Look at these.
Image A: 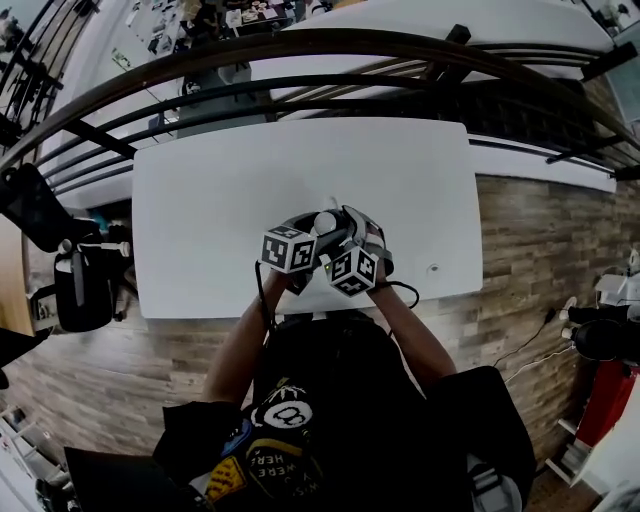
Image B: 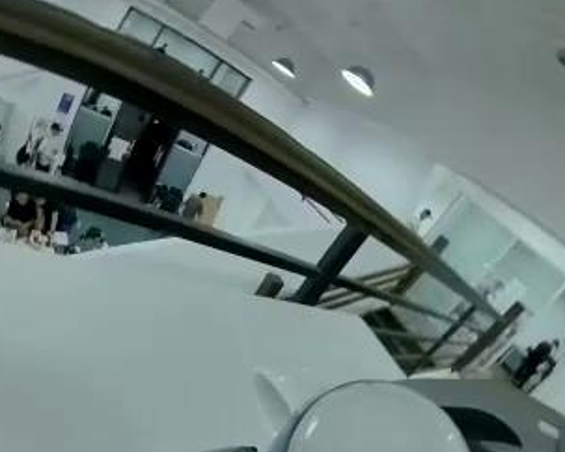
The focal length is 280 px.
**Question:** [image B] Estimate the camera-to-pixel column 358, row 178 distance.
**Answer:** 536cm.

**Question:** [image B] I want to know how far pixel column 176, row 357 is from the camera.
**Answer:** 32cm.

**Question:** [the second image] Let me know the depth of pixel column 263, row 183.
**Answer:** 616cm.

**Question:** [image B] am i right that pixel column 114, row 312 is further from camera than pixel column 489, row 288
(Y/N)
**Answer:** N.

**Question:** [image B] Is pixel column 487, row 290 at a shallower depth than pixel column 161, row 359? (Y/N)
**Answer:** N.

